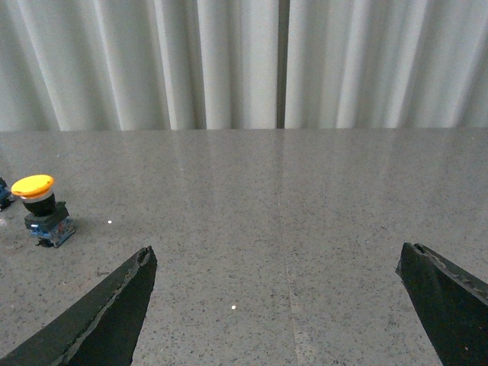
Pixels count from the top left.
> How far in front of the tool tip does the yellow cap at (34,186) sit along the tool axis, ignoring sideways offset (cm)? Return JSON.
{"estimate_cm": 19.6}
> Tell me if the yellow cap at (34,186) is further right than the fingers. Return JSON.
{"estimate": false}
